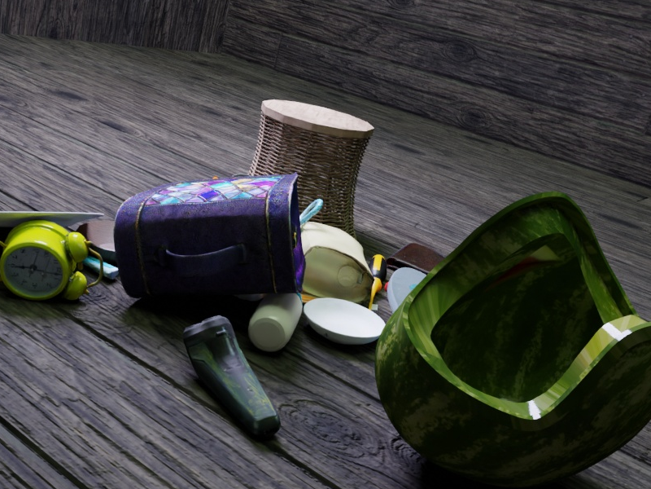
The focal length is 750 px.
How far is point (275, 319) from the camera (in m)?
0.869
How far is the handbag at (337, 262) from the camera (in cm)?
105.1
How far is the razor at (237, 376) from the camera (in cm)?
72.5
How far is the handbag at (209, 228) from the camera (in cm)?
89.3
